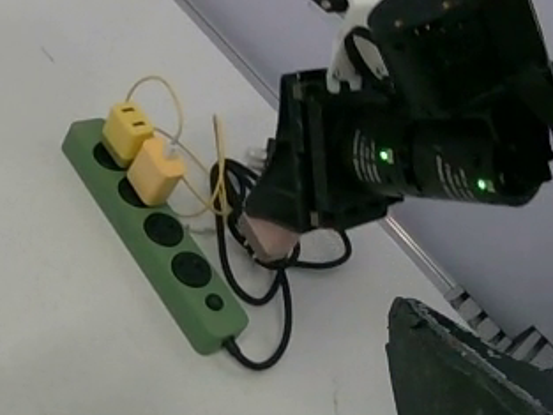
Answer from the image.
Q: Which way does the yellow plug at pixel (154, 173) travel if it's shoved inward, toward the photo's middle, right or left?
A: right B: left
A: A: right
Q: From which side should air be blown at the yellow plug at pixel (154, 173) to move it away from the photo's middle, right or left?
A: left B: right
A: B: right
